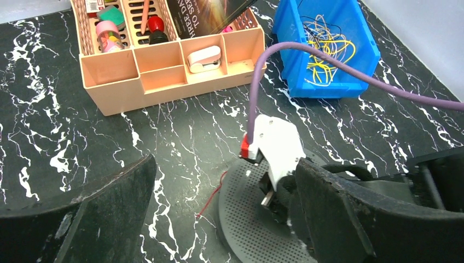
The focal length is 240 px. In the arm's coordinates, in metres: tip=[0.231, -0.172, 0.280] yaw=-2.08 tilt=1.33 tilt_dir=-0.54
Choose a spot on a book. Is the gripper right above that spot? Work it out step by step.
Book: at (202, 16)
Spot straight below the gripper: (201, 214)
Error right in the picture ≈ -0.022 m
Error up in the picture ≈ 0.344 m
Picture right, in the arm's axes = (cos(yaw), sin(yaw)) = (cos(-2.08), sin(-2.08)) = (-0.487, -0.873)
Picture up, in the arm's axes = (-sin(yaw), cos(yaw)) = (0.873, -0.487)
Move = error right * picture right + error up * picture up = -0.022 * (-0.487, -0.873) + 0.344 * (0.873, -0.487) = (0.311, -0.148) m
Goal = tip + move = (0.231, -0.172) + (0.311, -0.148) = (0.542, -0.320) m
Length of the move = sqrt(0.311^2 + (-0.148)^2) = 0.344 m
Lined up (within 0.02 m)? 0.344 >= 0.02, so no
